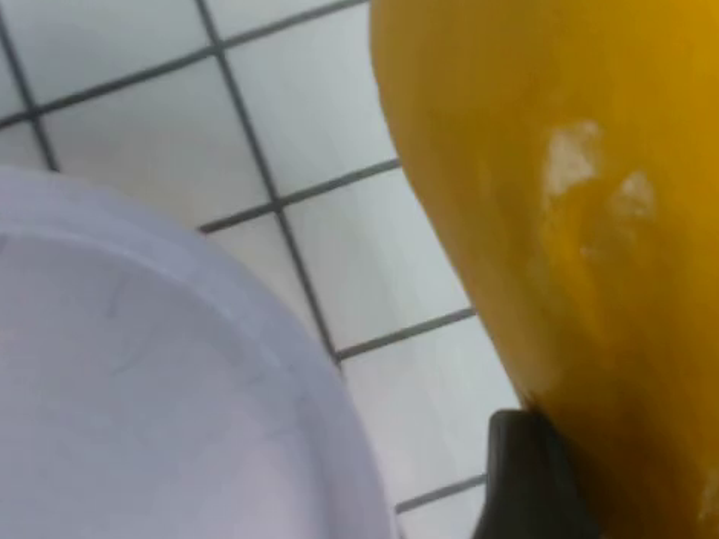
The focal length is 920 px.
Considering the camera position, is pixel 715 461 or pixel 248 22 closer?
pixel 715 461

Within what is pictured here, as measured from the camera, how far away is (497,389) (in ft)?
0.74

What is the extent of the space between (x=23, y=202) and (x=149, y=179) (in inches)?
1.19

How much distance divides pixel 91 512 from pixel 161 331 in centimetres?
4.8

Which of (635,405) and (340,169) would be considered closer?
(635,405)

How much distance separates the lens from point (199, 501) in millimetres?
229

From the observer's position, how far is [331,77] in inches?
9.15

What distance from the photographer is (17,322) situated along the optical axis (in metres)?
0.23

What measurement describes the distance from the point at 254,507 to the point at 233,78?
0.11 m

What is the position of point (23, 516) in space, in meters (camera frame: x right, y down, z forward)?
(-0.083, 0.061, 0.232)

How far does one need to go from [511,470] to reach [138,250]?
15.3 cm

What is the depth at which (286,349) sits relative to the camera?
0.23 meters

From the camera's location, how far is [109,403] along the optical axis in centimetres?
23.1

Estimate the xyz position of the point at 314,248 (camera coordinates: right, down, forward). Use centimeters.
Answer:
(-1.1, -0.5, 23.2)

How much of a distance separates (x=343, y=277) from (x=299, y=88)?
49 mm

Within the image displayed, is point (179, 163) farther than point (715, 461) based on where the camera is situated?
Yes

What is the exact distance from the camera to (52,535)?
231mm

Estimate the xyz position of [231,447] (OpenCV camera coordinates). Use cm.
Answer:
(-3.1, 4.4, 22.8)

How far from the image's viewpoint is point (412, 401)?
8.99 inches

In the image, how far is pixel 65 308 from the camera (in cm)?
23.2

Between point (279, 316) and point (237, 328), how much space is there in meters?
0.01
